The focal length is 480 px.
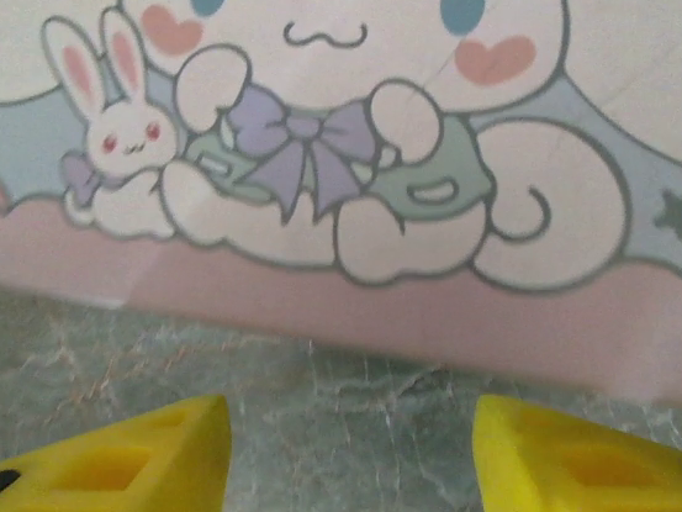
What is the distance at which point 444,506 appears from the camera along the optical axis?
132 mm

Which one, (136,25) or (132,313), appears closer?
(136,25)

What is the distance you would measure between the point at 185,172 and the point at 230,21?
21 millimetres

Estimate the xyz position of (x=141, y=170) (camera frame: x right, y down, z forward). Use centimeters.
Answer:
(-2.8, -1.2, 6.7)

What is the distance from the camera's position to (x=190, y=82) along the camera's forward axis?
0.215 ft

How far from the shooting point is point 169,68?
66 millimetres

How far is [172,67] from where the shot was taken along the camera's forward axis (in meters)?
0.066

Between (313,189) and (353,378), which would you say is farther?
(353,378)

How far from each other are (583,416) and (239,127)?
0.115 meters

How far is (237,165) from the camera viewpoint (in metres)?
0.064

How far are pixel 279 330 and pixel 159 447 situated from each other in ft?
0.092

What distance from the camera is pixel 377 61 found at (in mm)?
61

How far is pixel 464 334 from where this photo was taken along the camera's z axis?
2.31 inches

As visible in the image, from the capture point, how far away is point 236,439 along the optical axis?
14.2cm

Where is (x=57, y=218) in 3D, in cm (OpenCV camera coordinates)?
(-4.1, -0.5, 6.9)

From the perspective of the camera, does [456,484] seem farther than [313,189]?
Yes

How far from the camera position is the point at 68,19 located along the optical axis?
0.069m

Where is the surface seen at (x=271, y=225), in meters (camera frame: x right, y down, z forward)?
(-0.009, -0.004, 0.063)

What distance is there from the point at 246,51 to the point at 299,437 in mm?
109

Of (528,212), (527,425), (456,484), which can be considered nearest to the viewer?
(528,212)

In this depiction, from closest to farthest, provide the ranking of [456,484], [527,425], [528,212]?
[528,212], [527,425], [456,484]

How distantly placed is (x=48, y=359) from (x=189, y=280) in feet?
0.386

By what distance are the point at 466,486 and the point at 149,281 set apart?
0.347 ft
